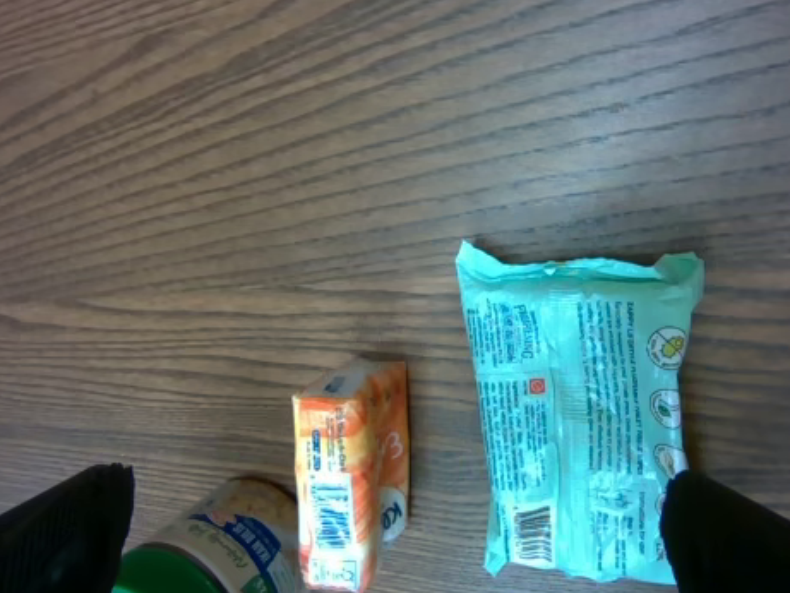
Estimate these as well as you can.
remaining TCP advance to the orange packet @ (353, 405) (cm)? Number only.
8.2
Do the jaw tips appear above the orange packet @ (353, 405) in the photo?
no
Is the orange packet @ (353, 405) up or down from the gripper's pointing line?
down
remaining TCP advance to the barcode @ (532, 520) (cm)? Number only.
7.4
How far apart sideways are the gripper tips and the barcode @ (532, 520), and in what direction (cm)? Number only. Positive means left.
-4.6
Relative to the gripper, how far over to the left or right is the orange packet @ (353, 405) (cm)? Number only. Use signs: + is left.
+1.6
